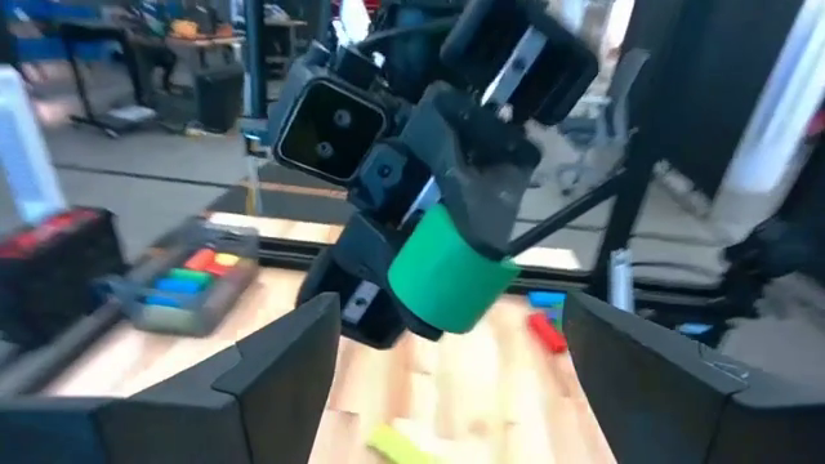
What does the green block near column 444, row 270 measure across?
A. 3.6cm B. 5.5cm
-> A. 3.6cm
